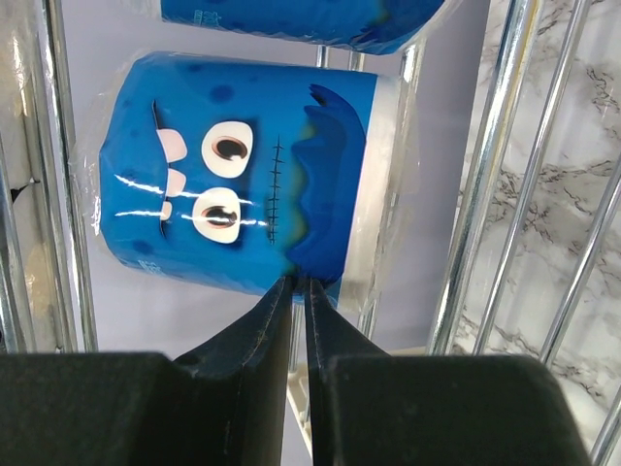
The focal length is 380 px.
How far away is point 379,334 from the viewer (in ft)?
1.51

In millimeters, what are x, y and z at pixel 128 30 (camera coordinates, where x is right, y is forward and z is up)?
(-146, 297, 164)

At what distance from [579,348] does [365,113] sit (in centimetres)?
27.8

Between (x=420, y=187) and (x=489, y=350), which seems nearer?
(x=489, y=350)

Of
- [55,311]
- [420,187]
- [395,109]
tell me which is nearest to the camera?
[395,109]

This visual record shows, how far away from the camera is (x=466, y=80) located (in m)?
0.40

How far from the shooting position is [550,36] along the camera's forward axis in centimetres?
30.5

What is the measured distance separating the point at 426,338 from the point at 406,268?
0.10 meters

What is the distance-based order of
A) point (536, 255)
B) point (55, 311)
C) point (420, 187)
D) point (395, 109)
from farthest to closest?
point (420, 187), point (536, 255), point (55, 311), point (395, 109)

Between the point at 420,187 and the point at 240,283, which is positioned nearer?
the point at 240,283

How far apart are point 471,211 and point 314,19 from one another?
3.52 inches

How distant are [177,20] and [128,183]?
63mm

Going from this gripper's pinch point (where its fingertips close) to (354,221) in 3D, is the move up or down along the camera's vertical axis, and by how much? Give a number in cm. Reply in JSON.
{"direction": "up", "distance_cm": 2.4}

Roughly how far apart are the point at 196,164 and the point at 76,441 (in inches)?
4.48

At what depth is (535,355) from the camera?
326mm

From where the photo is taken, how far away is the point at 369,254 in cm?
13.4

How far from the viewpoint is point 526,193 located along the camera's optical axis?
0.33 metres

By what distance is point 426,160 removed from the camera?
1.368ft

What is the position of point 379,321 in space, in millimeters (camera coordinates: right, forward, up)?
(80, 457, -101)

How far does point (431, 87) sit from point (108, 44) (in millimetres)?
299

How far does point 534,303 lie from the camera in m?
0.33

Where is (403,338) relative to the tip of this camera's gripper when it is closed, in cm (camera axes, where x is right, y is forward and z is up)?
(11.9, 32.4, -10.7)

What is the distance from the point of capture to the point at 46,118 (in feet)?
0.64

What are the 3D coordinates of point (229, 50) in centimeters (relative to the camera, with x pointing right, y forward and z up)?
(-7.3, 32.9, 16.3)

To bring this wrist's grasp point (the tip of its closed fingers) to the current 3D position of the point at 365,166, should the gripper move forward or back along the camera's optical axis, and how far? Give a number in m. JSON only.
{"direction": "back", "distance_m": 0.021}

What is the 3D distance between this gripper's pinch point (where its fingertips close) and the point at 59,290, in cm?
14.8

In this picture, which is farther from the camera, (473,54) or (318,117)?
(473,54)
